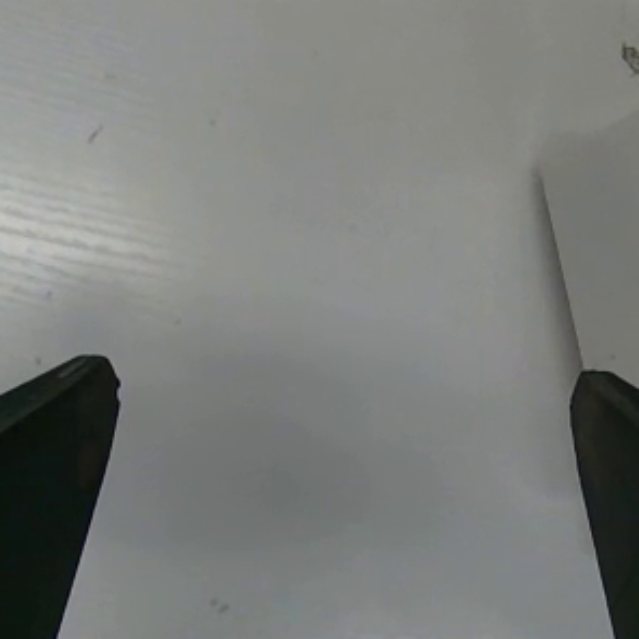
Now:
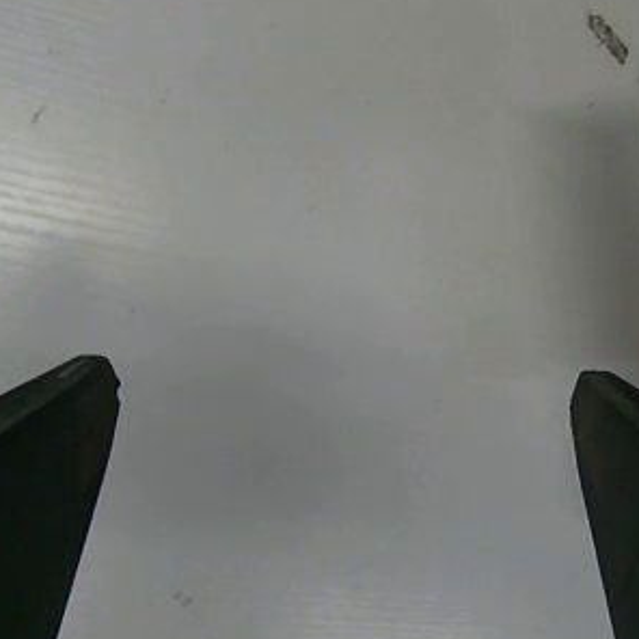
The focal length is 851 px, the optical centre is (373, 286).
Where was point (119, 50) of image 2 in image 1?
[172, 75]
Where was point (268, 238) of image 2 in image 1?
[309, 256]
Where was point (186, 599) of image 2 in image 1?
[222, 606]
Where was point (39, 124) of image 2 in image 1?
[96, 143]
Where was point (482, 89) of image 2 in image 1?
[518, 116]
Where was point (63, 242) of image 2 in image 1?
[115, 256]
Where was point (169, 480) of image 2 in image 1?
[209, 488]
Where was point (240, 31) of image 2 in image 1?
[287, 58]
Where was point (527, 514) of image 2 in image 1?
[558, 534]
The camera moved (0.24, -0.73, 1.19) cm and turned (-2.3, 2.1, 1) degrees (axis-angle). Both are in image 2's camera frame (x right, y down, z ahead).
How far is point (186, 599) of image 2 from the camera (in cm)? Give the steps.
Match in image 1: (222, 606)
Lens distortion: small
Corrected for the turn = (222, 606) rotated by (2.3, -2.1, -1) degrees = (197, 572)
Shift in y = 572 - 599 = -27 px
Pixels from centre = 572 - 286 = 286 px
Depth = (focal length · move down - pixels from centre · move ahead) / shift = (851 · (-0.73) - 286 · 1.19) / (-27) = (-621.23 - 340.34) / (-27) = -961.57 / (-27) = 35.6 cm
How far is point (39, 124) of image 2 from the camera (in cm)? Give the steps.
Match in image 1: (96, 143)
Lens distortion: small
Corrected for the turn = (96, 143) rotated by (2.3, -2.1, -1) degrees = (56, 111)
Shift in x = 56 - 39 = 17 px
Pixels from centre = 56 - 373 = -317 px
Depth = (focal length · move right - pixels from centre · move ahead) / shift = (851 · 0.24 - (-317) · 1.19) / 17 = (204.24 - (-377.23)) / 17 = 581.47 / 17 = 34.2 cm
